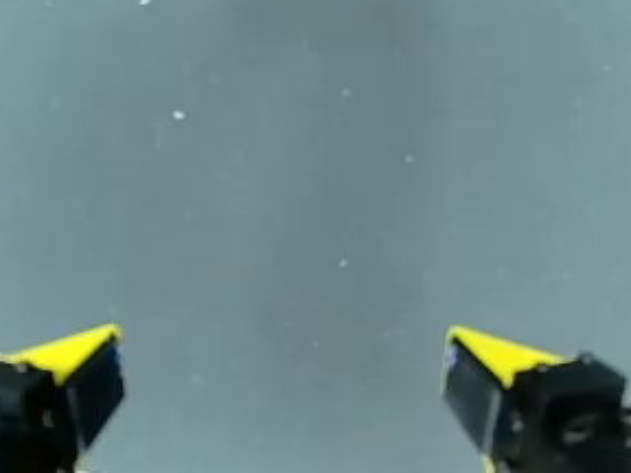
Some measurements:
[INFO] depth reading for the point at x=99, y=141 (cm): 31.3
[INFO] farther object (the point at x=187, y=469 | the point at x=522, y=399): point at x=187, y=469
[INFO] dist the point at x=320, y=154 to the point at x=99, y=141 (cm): 16.7
